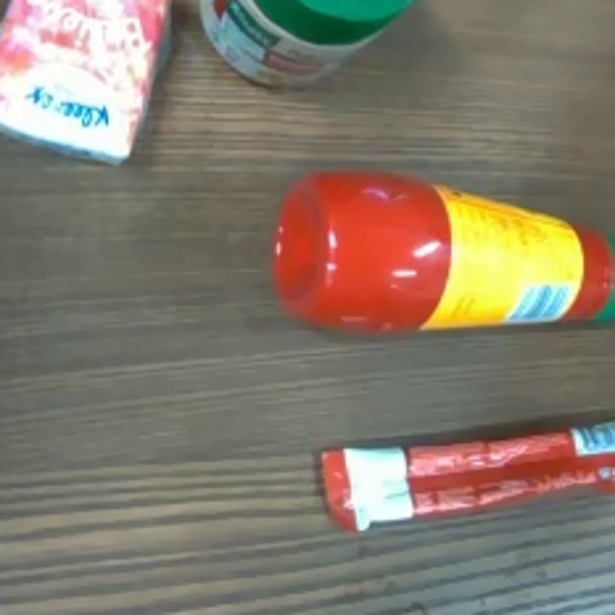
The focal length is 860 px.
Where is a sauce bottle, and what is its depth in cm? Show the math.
Position in the image: (410, 257)
Edges: (465, 194), (465, 325)
Span in the image = 325 - 194 = 131 px
Real span ≈ 5.1 cm
Depth = focal length * real span / span in the image = 860 * 5.1 / 131 = 33.5 cm
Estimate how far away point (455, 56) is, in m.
0.396
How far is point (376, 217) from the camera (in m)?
0.305
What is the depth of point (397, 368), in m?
0.366
